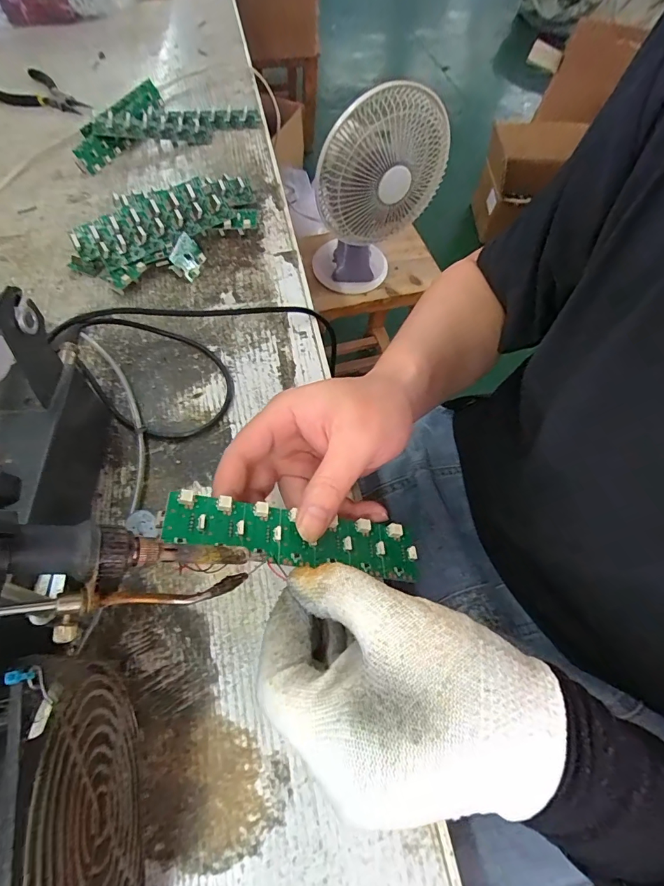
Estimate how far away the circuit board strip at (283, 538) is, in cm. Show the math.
Opposite edges: (163, 517), (416, 557)
True size ~ 13.7 cm
Size in the image = sqrt((416 - 163)**2 + (557 - 517)**2) = 256 px
Focal length ~ 410 px
Distance from the camera = focal length * true size / size in the image = 410 * 13.7 / 256 = 21.9 cm
